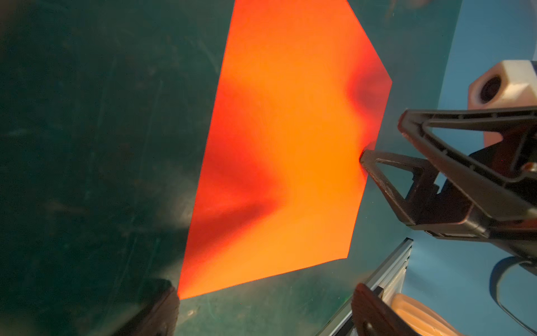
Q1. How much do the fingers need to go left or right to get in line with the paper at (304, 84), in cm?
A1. Right 2.8 centimetres

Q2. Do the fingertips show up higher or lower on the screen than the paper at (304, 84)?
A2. Lower

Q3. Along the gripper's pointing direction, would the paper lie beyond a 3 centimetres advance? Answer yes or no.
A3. Yes

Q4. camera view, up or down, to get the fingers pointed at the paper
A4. Up

